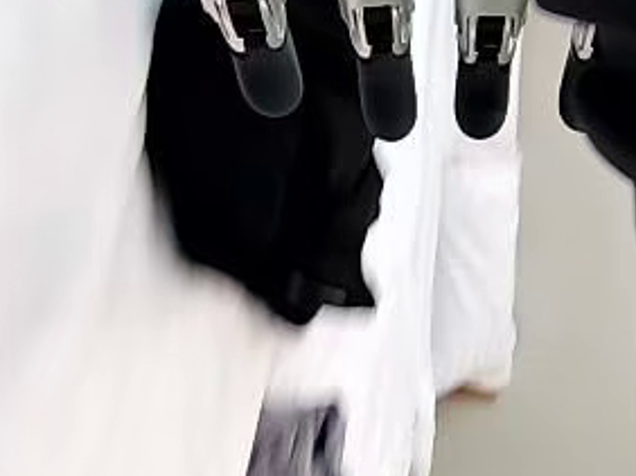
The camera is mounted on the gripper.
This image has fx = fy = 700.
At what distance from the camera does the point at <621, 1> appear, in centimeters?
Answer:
5.8 cm
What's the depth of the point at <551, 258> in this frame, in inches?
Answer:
42.9 in
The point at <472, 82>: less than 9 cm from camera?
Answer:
no
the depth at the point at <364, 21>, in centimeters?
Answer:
15.4 cm
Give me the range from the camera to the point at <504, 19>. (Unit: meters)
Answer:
0.143 m
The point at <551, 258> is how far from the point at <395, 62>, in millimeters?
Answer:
995 mm
